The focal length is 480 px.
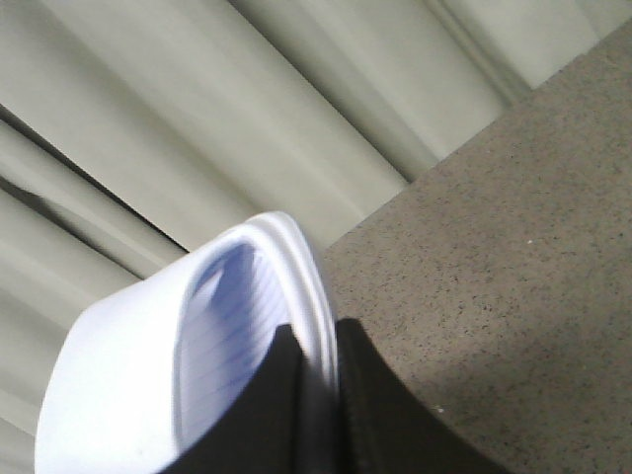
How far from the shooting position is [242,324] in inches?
6.15

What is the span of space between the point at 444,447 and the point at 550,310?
297mm

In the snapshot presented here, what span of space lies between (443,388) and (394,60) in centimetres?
33.0

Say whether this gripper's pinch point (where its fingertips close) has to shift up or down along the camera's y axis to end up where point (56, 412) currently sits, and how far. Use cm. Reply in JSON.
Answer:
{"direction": "down", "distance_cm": 3.0}

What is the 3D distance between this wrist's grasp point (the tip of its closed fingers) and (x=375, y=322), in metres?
0.34

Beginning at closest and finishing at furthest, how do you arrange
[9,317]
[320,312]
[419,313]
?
[320,312] → [419,313] → [9,317]

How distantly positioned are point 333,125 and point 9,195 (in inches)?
15.65

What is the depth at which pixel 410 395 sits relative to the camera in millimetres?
81

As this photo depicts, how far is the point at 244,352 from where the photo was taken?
155 mm

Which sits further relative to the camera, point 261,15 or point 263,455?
point 261,15

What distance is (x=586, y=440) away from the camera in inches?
10.20

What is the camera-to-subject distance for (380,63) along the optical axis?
1.661ft

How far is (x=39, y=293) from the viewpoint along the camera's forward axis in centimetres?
66.6

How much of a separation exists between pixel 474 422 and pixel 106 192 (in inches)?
18.78

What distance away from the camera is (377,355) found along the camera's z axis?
0.311 ft

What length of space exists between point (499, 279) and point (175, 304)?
0.29 metres

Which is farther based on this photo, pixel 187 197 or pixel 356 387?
pixel 187 197

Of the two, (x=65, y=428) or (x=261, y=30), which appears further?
(x=261, y=30)

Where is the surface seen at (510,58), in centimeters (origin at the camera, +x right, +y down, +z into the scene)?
(20.5, -18.1, 52.5)

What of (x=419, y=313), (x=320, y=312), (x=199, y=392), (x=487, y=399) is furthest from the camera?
(x=419, y=313)

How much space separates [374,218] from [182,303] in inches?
17.53

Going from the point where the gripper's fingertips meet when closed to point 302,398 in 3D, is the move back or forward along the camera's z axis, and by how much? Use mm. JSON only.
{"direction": "back", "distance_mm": 34}

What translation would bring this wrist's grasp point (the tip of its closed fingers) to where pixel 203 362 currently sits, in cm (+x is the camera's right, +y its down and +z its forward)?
(-3.7, 1.1, 3.4)

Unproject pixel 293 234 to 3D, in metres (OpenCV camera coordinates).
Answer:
(-0.007, 0.002, 0.124)

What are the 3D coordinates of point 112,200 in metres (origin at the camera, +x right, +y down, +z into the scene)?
(-0.249, -0.031, 0.583)

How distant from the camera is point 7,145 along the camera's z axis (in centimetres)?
53.6

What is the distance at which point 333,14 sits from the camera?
0.48 metres
